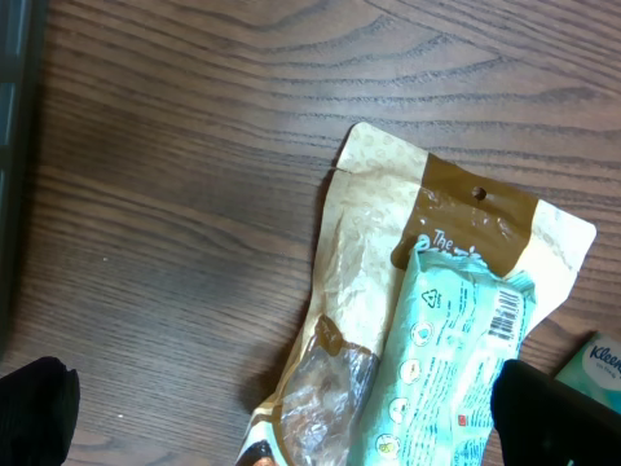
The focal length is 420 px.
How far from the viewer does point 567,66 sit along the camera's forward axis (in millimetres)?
229

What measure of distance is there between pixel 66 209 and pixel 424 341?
199 millimetres

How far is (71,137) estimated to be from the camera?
208mm

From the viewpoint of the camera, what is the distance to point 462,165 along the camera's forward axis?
236 millimetres

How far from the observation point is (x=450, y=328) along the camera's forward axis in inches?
8.33

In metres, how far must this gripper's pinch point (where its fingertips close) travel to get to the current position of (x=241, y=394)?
0.182

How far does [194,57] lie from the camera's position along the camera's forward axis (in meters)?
0.206

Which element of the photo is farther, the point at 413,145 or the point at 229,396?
the point at 229,396

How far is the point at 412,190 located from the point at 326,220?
46 mm

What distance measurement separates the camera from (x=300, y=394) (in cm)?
22.3

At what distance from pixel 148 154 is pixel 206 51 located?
0.061 meters

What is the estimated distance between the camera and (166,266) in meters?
0.233

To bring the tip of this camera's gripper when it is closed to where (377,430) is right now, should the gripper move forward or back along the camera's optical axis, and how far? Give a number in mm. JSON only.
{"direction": "forward", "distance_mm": 112}

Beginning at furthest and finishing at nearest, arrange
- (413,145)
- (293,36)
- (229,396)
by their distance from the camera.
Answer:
(229,396) → (413,145) → (293,36)

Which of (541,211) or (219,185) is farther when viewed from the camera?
(541,211)

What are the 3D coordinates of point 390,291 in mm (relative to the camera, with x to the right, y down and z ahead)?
(39, 30, 216)

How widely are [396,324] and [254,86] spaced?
0.456ft

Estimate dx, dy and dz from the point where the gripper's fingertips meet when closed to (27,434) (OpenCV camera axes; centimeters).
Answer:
(-4.5, 0.5, -1.9)

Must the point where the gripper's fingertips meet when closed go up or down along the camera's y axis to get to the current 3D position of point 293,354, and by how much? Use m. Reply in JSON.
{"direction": "down", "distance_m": 0.035}

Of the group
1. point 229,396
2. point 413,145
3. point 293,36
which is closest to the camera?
point 293,36

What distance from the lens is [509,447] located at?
9.1 centimetres

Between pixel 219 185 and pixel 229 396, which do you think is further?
pixel 229 396

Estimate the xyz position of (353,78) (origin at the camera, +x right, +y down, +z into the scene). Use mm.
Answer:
(22, -79, 218)

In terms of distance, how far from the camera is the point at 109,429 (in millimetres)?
257

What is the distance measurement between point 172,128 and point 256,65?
0.054m

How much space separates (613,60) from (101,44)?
10.30 inches

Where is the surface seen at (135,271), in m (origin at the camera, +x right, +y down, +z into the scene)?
(-0.100, 0.022, 0.231)
